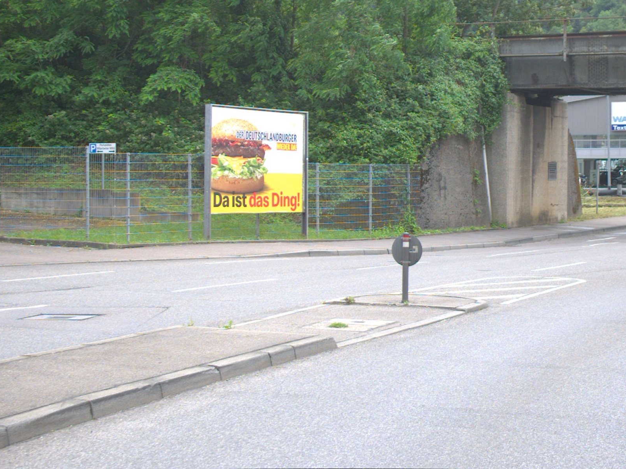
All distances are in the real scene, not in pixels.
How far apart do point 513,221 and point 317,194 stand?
34.5 feet

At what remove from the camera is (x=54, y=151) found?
41.3 meters

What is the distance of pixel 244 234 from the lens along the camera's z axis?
34.4m

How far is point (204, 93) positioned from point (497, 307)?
23727mm

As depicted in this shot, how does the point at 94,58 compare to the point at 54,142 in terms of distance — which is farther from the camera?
the point at 94,58

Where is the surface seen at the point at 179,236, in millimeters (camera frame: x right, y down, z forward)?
(-3167, 54, 31857)

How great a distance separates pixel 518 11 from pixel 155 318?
127 feet

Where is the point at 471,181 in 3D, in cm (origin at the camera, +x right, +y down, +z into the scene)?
(493, -162, 4167)

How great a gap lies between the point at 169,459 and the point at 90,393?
170 cm

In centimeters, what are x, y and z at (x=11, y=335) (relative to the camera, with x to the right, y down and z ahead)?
(-314, 104, 1407)

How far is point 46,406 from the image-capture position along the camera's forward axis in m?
8.80

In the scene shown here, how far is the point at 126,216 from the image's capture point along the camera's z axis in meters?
38.0

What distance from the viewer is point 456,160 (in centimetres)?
4099

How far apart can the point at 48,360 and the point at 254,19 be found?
31437 millimetres

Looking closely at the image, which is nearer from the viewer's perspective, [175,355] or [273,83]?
[175,355]

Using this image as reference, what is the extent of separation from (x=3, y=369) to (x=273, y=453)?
317 centimetres

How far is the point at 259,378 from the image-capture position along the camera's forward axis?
438 inches

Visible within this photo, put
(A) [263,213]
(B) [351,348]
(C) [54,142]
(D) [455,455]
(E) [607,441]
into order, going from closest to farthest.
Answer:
(D) [455,455], (E) [607,441], (B) [351,348], (A) [263,213], (C) [54,142]

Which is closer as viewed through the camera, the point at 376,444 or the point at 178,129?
the point at 376,444

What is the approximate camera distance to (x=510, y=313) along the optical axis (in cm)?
1711

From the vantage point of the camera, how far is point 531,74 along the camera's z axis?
4378 cm

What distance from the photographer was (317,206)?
35089 millimetres

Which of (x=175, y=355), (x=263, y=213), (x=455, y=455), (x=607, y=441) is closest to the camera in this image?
(x=455, y=455)
